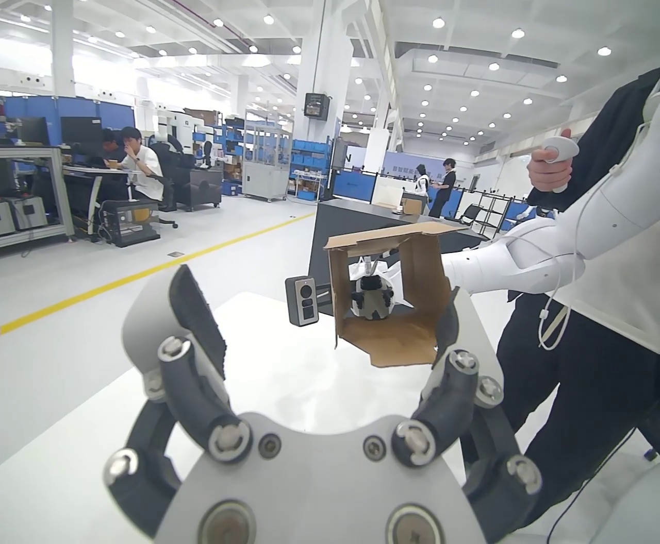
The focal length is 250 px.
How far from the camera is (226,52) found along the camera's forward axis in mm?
5808

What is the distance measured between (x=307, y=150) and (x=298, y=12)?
2.642 metres

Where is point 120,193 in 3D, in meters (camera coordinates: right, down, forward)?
(-2.130, -0.858, 2.516)

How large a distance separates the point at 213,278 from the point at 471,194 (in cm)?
634.9

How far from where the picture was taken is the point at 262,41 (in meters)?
5.672

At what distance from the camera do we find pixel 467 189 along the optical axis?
19.758 ft

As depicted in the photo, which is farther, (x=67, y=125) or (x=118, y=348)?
(x=67, y=125)

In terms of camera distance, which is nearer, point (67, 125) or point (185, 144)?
point (67, 125)

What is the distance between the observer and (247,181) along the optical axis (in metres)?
5.917

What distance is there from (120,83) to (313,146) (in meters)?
5.441

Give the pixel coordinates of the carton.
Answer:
[420,277]

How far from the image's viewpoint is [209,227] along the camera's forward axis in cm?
342.9

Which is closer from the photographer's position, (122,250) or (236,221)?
(122,250)

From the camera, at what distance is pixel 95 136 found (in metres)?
2.170

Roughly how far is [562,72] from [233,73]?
7.449 m

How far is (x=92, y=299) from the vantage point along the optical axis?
160.3 centimetres

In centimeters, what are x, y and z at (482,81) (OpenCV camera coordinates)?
(372.0, -446.6, 534.6)

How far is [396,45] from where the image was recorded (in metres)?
5.422
